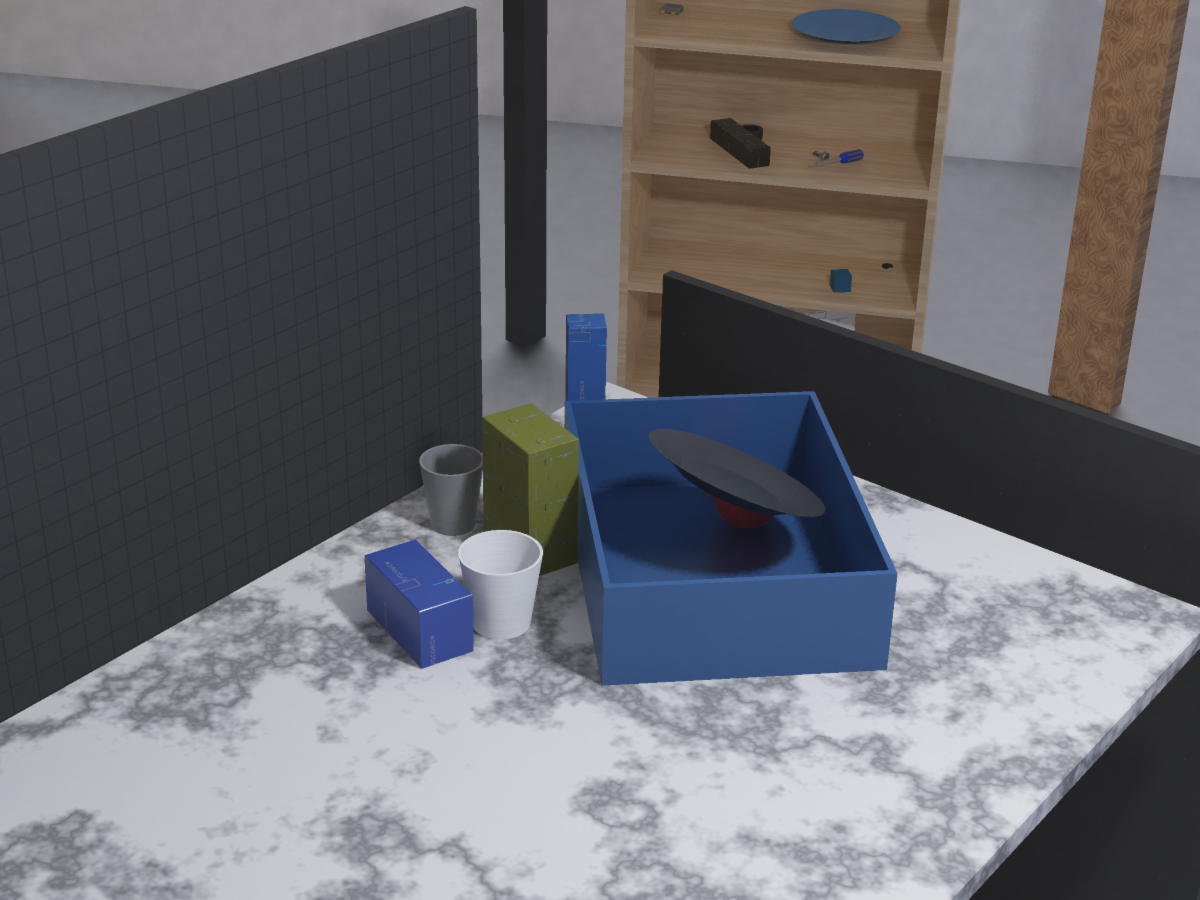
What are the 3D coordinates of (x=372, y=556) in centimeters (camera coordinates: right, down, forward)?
(-24.2, 11.4, 204.1)

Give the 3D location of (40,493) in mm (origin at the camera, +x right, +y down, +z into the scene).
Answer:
(-629, 49, 2154)

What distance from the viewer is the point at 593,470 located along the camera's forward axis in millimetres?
2298

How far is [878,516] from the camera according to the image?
2.270 meters

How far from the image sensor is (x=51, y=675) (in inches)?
88.86

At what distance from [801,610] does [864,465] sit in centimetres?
59.4

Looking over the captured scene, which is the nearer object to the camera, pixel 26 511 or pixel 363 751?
pixel 363 751

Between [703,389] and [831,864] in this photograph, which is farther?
[703,389]

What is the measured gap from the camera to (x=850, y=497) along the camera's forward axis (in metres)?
2.098

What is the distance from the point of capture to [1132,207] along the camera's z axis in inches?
151.10

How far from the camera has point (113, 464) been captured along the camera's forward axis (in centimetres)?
222.7

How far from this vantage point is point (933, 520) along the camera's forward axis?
2264 millimetres

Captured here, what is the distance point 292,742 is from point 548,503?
40.4cm

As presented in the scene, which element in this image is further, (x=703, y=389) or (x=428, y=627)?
(x=703, y=389)

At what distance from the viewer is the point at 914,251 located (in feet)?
13.252

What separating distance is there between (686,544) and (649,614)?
0.282 m

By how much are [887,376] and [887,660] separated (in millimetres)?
540
